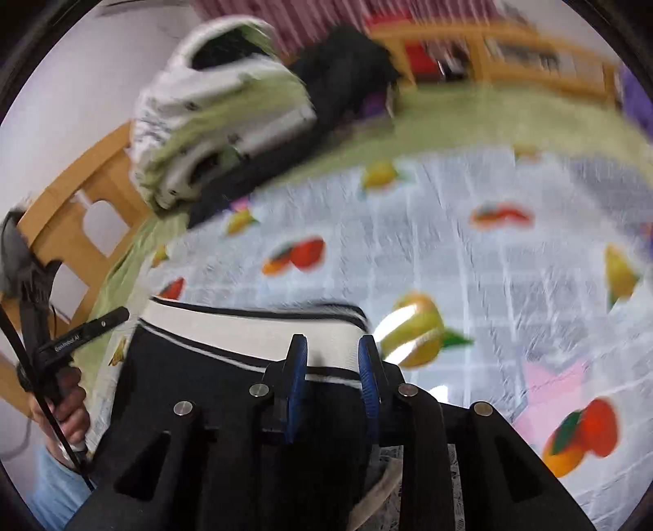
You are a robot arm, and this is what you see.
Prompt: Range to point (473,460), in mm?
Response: About 48 millimeters.

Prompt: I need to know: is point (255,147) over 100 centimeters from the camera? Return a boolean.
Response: False

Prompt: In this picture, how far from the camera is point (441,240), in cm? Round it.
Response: About 24 centimeters.

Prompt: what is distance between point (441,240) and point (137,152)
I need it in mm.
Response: About 771 millimeters.

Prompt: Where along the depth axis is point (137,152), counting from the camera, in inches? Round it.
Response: About 19 inches.

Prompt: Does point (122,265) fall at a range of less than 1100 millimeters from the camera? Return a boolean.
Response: True

